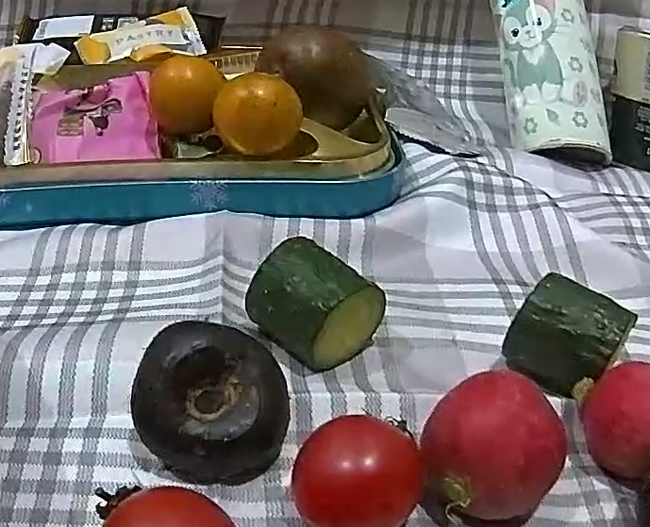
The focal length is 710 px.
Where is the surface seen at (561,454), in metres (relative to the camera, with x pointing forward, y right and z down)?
(0.178, 0.066, 0.049)

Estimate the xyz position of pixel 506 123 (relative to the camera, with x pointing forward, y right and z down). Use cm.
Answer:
(46.4, 12.5, -9.7)

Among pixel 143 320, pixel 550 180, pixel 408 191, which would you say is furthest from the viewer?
pixel 550 180

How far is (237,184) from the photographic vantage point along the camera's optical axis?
0.30m

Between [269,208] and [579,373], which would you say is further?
[269,208]

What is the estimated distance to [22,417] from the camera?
0.20 m

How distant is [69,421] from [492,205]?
221 millimetres

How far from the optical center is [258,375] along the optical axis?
192 millimetres

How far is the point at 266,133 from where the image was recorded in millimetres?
294

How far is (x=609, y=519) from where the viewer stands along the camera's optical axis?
189 millimetres

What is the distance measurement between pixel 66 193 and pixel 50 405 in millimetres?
121

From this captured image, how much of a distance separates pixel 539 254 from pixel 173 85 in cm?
17.9

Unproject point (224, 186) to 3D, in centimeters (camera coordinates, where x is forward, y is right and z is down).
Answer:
(30.1, -4.3, -3.4)

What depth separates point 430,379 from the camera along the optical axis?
237 mm

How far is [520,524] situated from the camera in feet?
0.61

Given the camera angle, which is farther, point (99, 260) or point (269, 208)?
point (269, 208)

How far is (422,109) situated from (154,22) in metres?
0.18

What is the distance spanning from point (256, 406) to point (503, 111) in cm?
35.0

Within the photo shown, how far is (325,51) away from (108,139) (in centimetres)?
11.7

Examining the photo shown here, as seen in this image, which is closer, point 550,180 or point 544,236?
point 544,236

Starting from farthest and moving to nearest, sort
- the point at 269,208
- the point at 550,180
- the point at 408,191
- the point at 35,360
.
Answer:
the point at 550,180 > the point at 408,191 > the point at 269,208 > the point at 35,360

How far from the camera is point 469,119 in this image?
1.521ft

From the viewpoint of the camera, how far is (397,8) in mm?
487
